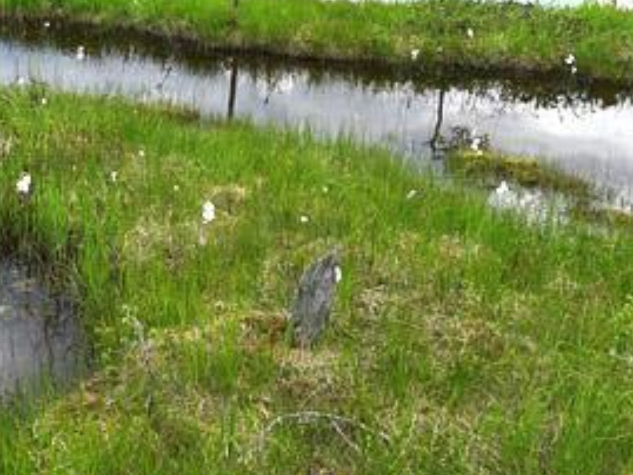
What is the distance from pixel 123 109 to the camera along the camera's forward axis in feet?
44.5

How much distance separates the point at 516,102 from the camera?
18.3m

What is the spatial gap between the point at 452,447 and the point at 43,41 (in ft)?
56.4

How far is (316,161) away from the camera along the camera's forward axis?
12041 mm

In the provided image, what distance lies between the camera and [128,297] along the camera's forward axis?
8256 mm

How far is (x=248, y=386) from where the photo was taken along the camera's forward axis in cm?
684

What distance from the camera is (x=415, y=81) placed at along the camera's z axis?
19.3m

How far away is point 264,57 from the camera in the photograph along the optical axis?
2039 centimetres

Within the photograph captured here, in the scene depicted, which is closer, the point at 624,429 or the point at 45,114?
the point at 624,429

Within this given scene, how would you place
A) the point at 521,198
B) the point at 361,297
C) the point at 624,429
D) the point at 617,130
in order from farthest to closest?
the point at 617,130
the point at 521,198
the point at 361,297
the point at 624,429

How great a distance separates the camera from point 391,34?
20.6 metres

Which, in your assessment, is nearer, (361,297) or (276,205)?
(361,297)

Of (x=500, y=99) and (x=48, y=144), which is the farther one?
(x=500, y=99)

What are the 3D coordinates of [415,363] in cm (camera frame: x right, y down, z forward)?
(74, 99, 731)

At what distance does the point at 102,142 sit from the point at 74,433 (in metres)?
6.59

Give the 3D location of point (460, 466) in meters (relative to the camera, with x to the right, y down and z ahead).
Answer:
(0.88, 1.47, 6.01)

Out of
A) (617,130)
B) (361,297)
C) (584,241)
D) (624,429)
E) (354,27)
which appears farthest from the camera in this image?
(354,27)

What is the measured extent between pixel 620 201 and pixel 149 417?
8617 mm

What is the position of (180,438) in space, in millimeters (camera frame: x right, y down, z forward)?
(-963, 1417, 6213)

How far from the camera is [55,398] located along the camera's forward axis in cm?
684

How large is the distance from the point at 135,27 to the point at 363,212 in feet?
43.0

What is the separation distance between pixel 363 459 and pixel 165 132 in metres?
7.59

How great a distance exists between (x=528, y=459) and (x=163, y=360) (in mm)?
2790
